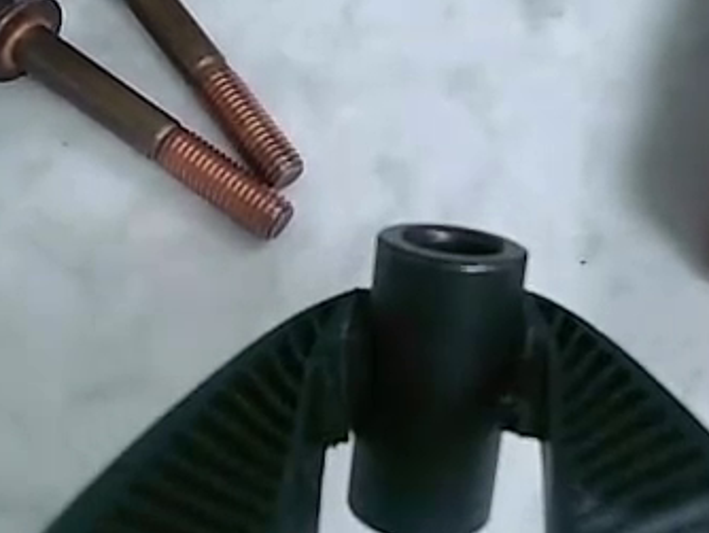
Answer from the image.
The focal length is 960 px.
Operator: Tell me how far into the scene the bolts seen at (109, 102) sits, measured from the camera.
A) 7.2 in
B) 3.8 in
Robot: A
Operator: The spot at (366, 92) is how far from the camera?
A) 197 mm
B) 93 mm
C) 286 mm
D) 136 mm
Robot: A
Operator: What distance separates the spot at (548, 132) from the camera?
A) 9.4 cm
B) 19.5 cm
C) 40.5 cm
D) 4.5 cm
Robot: B
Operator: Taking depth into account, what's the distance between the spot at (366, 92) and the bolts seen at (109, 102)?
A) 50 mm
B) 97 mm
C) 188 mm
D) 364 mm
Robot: A
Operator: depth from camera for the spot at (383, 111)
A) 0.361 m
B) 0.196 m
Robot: B
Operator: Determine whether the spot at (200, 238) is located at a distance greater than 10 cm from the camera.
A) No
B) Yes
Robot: B
